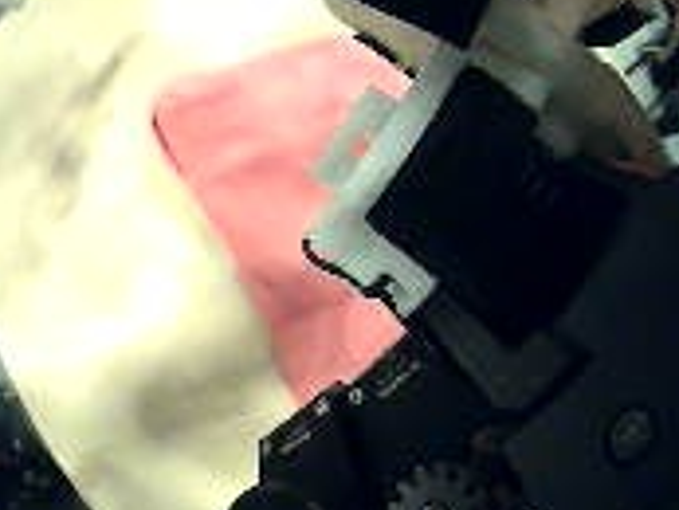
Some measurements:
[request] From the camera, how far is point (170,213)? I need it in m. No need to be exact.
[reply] 0.20 metres
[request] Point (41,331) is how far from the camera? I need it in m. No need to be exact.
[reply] 0.19 metres
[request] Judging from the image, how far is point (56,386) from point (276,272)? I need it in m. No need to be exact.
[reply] 0.27 metres
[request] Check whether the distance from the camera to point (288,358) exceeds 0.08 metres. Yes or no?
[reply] yes
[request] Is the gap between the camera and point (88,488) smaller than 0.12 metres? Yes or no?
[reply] no
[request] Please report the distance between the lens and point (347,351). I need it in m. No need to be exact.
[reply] 0.18 metres
